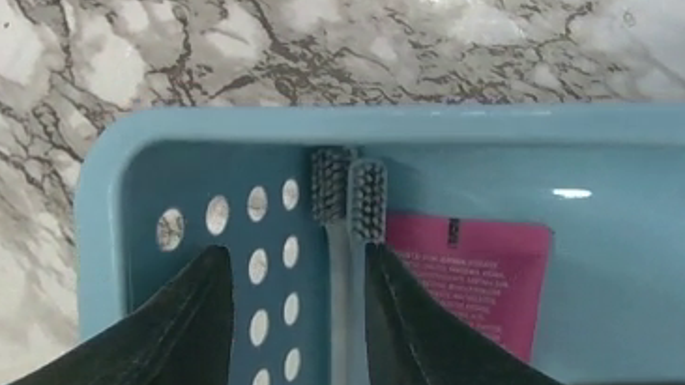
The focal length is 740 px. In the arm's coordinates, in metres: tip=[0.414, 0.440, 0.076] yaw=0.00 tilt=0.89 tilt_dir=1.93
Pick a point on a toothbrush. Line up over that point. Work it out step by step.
Toothbrush: pixel (367, 172)
Going straight down, the gripper lands at: (372, 233)
Gap right in the image ≈ -0.001 m
Gap up in the image ≈ 0.015 m
Image right, in the arm's axes = (cos(yaw), sin(yaw)) = (cos(0.00), sin(0.00)) = (1.000, 0.000)
Image up, in the arm's axes = (-sin(yaw), cos(yaw)) = (0.000, 1.000)
Move = gap right * image right + gap up * image up = -0.001 * (1.000, 0.000) + 0.015 * (0.000, 1.000) = (-0.001, 0.015) m
New position = tip + move = (0.414, 0.440) + (-0.001, 0.015) = (0.413, 0.455) m
Length of the move = sqrt((-0.001)^2 + 0.015^2) = 0.015 m
Lined up to begin with (within 0.02 m)? 0.015 < 0.02, so yes
